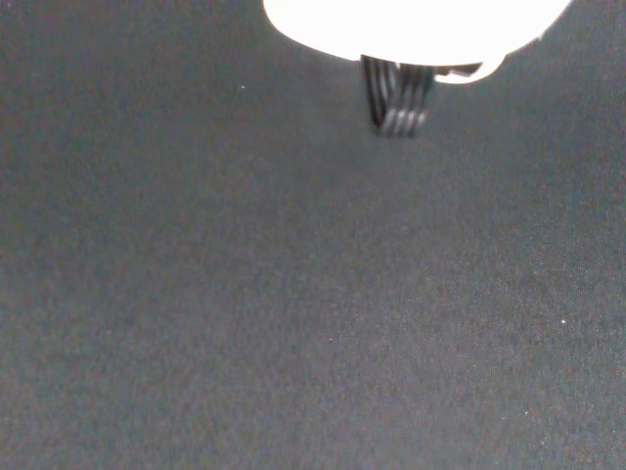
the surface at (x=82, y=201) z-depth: 23.7 centimeters.
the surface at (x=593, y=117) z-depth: 22.0 centimeters.
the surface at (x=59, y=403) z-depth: 24.9 centimeters.
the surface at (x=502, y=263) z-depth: 23.0 centimeters.
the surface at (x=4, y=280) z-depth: 24.3 centimeters.
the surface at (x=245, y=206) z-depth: 23.3 centimeters.
